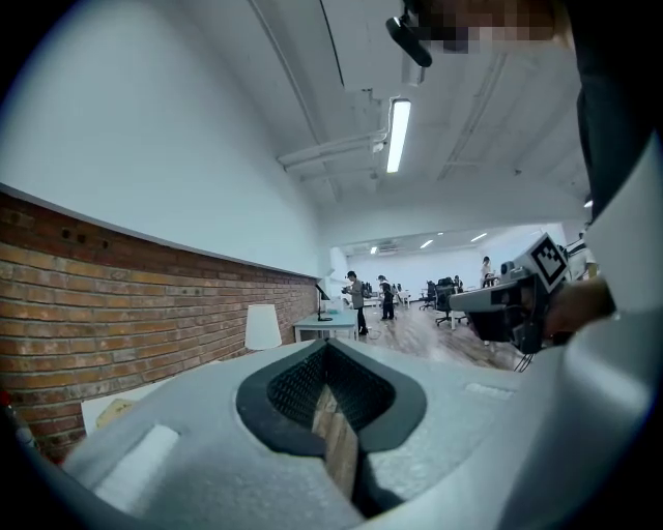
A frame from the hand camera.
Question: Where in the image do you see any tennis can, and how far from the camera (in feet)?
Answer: The camera can't see the tennis can from here.

